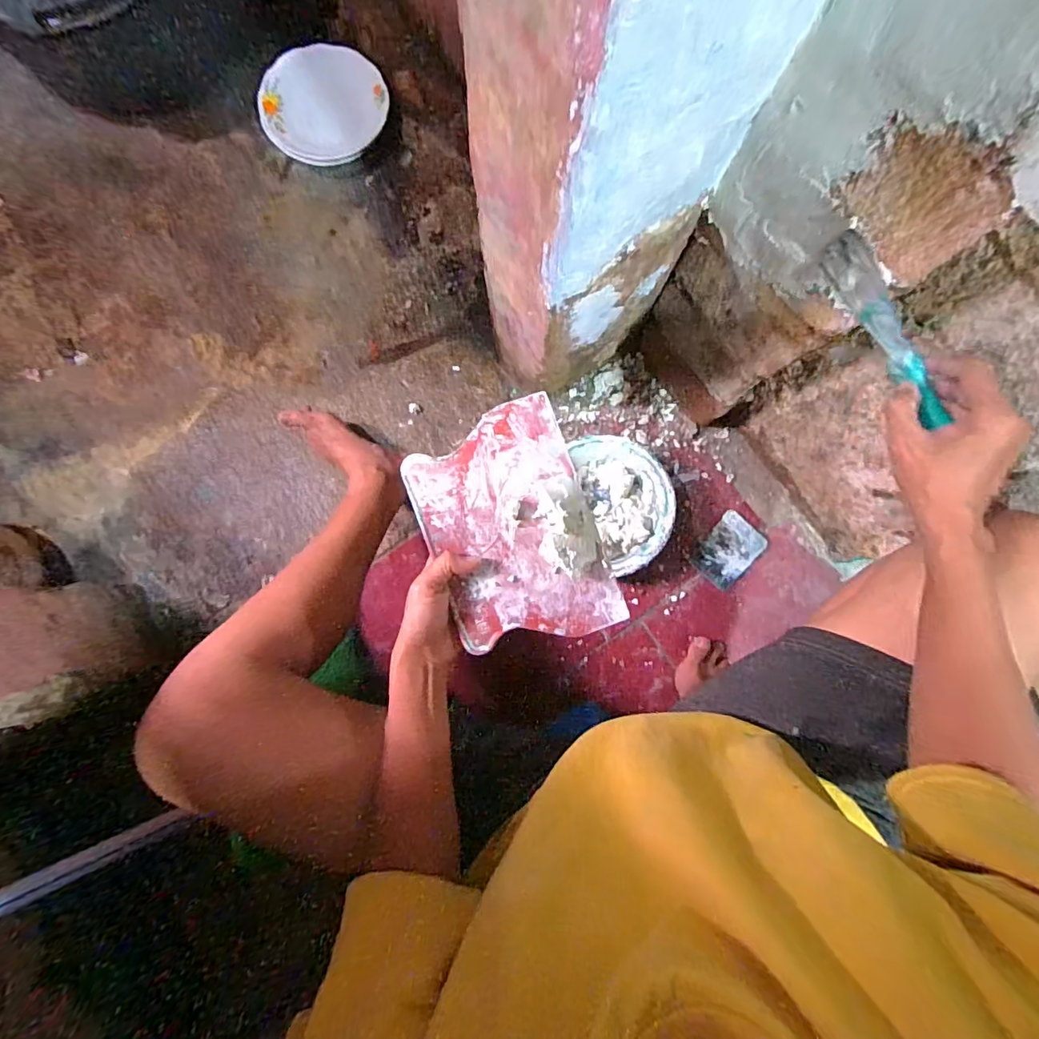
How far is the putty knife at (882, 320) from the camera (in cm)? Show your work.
Edge pixels: (837, 235), (928, 430)
Physical span parallel to the image plane ≈ 16.8 cm
Apparent span = √((928 − 837)² + (430 − 235)²) = 215 px
Focal length ≈ 500 px
Depth = focal length × physical span / apparent span = 500 × 16.8 / 215 = 39.1 cm
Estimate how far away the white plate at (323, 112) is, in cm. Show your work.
Edge pixels: (257, 104), (390, 104)
Physical span parallel to the image plane ≈ 23.1 cm
Apparent span = 390 − 257 = 133 px
Depth = focal length × physical span / apparent span = 500 × 23.1 / 133 = 86.8 cm
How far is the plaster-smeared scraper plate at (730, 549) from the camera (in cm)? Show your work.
Edge pixels: (751, 524), (705, 578)
Physical span parallel to the image plane ≈ 10.8 cm
Apparent span = √((751 − 705)² + (578 − 524)²) = 71 px
Depth = focal length × physical span / apparent span = 500 × 10.8 / 71 = 76.1 cm
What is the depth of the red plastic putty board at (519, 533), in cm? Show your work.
Edge pixels: (491, 409), (577, 638)
Physical span parallel to the image plane ≈ 20.9 cm
Apparent span = √((577 − 491)² + (638 − 409)²) = 245 px
Depth = focal length × physical span / apparent span = 500 × 20.9 / 245 = 42.7 cm
